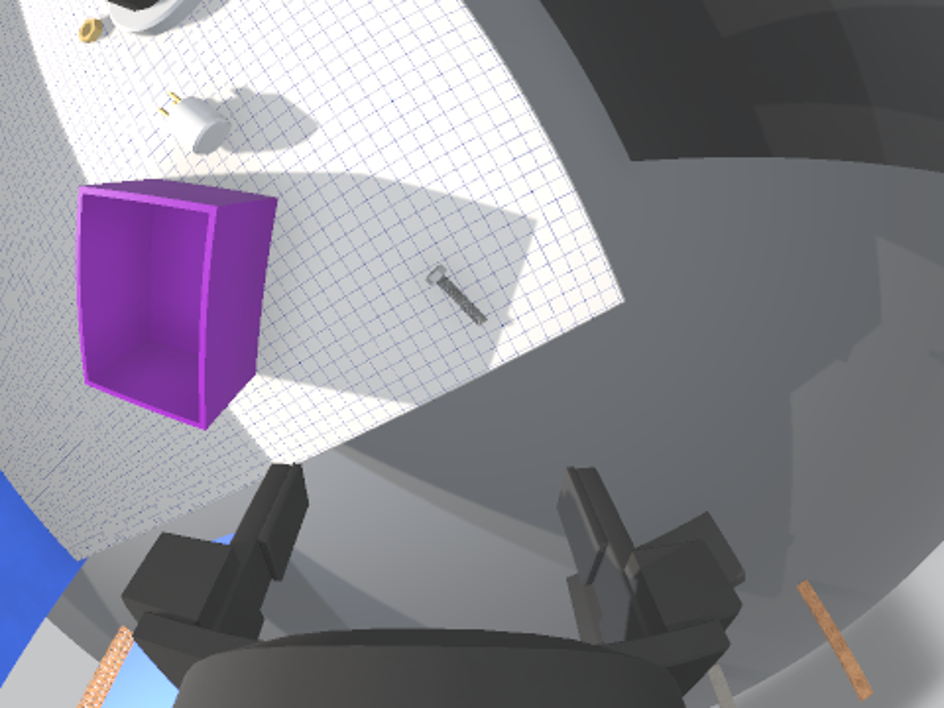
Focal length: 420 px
Operator: how far from the charger at (195, 124) are the gripper tips right now
Robot: 24.4cm
Operator: In the image from the wrist camera, what shift lines the gripper up on the nut at (91, 30)?
Robot: Left 26.8cm and up 23.3cm
Operator: Where's the bin at (164, 288) relative to the claw, left or right?
Robot: Left
Operator: What distance lies between the bolt at (455, 294) and the tips of the gripper?
Robot: 18.0cm
Operator: Give the fingertip-relative position of point (598, 282), gripper frame.
Robot: Right 10.8cm, up 1.2cm and forward 18.5cm
Operator: If the hand keeps moving straight where it points, how far until the fingertips are level with the bin at (164, 288)?
Robot: 19.1cm
